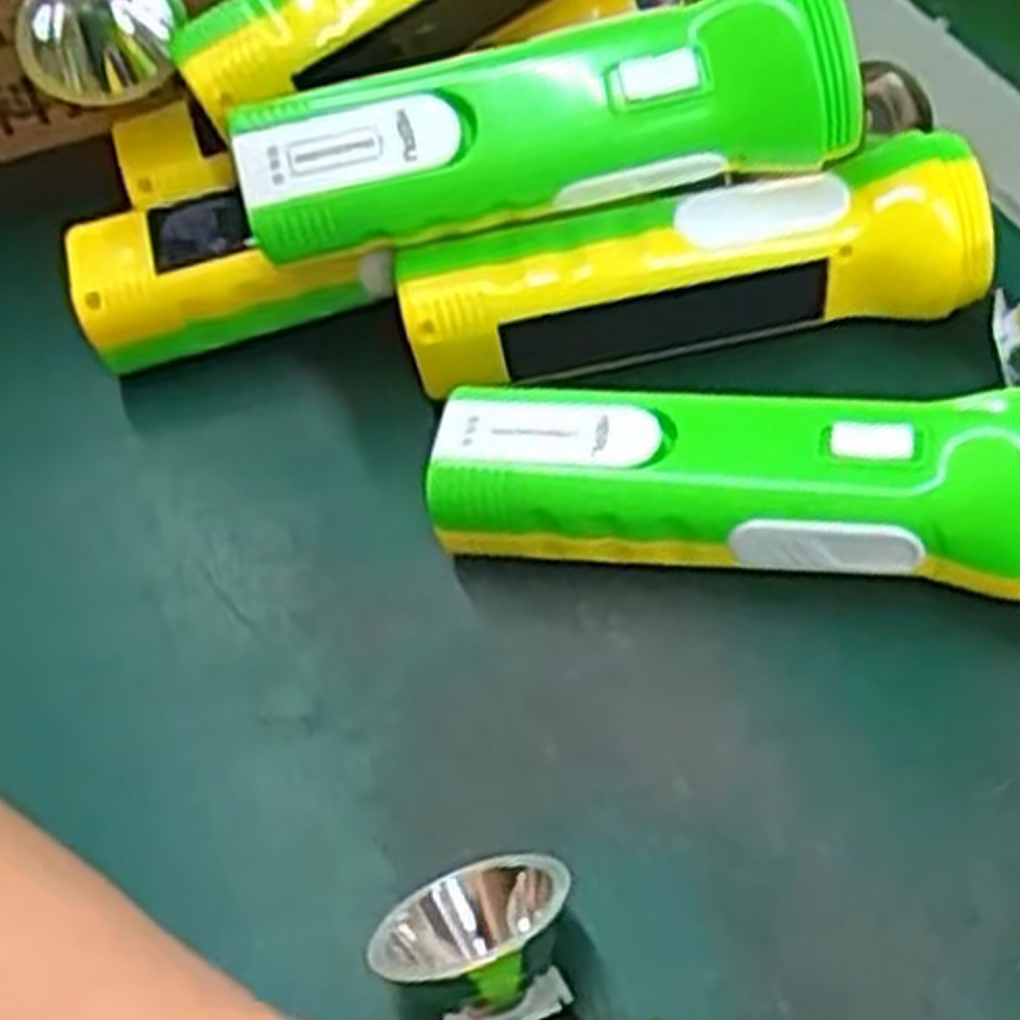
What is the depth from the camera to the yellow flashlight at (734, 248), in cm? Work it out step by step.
Edges: (397, 312), (992, 214)
Actual span parallel to the image plane ≈ 17.3 cm
Apparent span = √((992 - 397)² + (312 - 214)²) = 603 px
Focal length ≈ 1450 px
Depth = focal length × actual span / apparent span = 1450 × 17.3 / 603 = 41.6 cm
